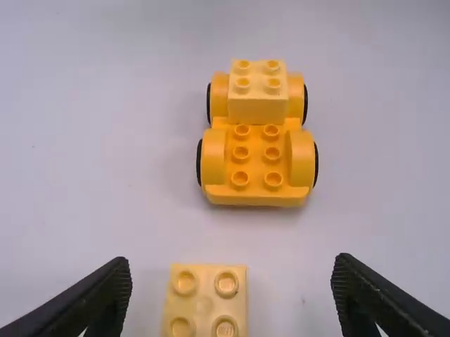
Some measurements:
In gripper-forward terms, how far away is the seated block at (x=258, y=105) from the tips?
Approx. 7.7cm.
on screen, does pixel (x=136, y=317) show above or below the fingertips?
Below.
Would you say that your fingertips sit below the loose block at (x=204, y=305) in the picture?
No.
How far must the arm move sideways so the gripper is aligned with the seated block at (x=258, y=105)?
1.4cm right.
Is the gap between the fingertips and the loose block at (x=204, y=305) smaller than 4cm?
Yes.
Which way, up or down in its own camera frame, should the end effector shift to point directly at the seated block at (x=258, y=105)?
Up.
